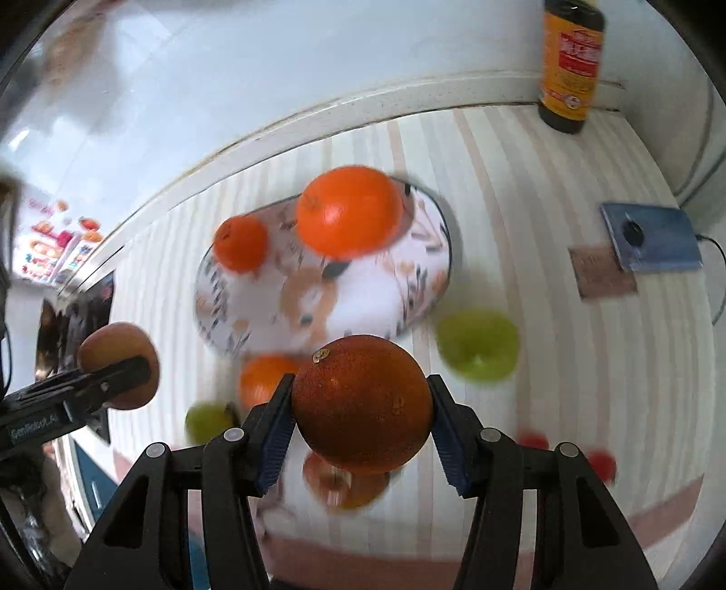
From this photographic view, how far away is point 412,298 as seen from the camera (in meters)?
0.223

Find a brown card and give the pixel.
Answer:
[601, 270]

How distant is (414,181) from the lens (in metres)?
0.261

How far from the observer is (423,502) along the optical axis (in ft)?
0.637

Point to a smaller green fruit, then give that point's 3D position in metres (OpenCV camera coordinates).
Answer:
(203, 422), at (-0.156, 0.113, 0.231)

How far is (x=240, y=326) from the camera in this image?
11.02 inches

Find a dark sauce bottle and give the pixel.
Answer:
(572, 68)

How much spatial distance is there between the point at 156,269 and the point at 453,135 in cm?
49.0

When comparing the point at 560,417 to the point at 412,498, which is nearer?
the point at 560,417

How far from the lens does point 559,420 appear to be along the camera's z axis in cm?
17.3

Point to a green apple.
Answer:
(476, 347)

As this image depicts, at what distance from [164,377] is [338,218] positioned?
342mm

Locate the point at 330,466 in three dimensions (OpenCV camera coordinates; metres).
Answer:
(-0.022, 0.111, 0.174)

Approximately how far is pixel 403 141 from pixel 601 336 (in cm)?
28.5

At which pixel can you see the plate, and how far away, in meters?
[363,304], 0.241 meters

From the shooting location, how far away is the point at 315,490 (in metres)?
0.174

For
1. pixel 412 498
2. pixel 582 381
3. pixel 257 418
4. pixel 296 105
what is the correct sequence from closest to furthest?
pixel 257 418
pixel 582 381
pixel 412 498
pixel 296 105

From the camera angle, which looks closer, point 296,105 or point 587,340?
point 587,340

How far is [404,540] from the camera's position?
0.617 ft

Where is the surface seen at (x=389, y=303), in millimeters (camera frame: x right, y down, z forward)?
(23, -4, 232)

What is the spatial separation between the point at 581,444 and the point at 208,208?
0.540m

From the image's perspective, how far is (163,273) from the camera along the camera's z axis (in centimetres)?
37.6
